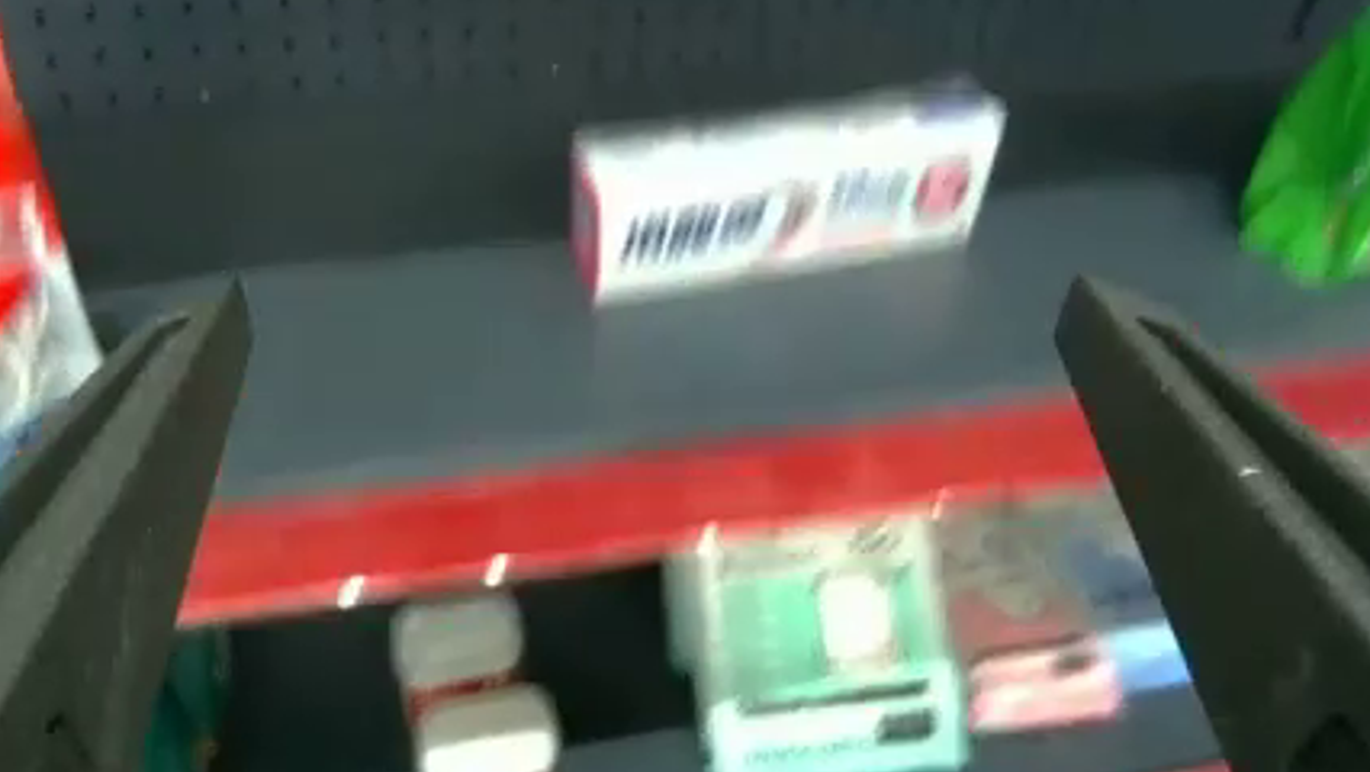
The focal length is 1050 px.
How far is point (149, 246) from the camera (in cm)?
50.3
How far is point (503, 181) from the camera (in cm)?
54.1
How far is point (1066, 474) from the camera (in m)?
0.428
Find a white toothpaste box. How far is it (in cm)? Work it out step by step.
Position in the image: (721, 201)
Endpoints: (779, 109), (799, 269)
Size in the image = √((799 - 779)² + (269 - 109)²) = 161 px
Physical size ≈ 7.2 cm
Distance from the camera = focal length × physical size / size in the image = 1050 × 7.2 / 161 = 47.0 cm
